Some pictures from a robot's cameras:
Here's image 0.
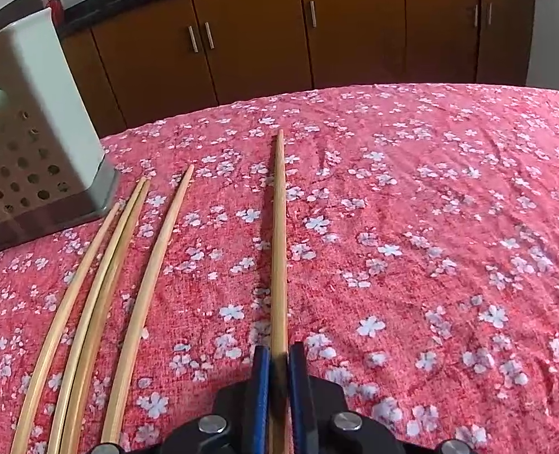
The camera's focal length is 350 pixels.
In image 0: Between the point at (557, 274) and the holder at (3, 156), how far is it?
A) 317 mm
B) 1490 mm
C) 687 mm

A)

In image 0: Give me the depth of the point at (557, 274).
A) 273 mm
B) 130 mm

B)

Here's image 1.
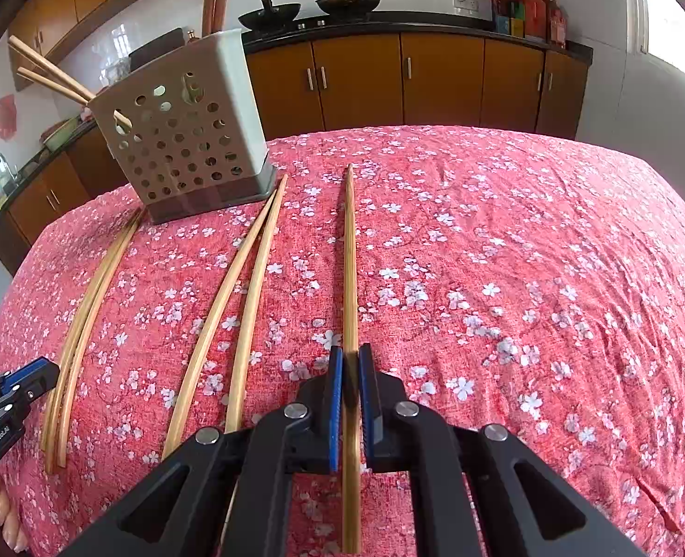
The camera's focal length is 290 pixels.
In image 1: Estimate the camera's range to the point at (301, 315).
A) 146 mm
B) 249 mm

A)

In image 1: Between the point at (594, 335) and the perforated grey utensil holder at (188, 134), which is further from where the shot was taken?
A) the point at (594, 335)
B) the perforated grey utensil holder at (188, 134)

B)

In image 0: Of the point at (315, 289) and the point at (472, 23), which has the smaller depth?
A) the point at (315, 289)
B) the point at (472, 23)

A)

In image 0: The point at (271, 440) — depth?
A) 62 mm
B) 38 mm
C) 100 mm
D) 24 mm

C)

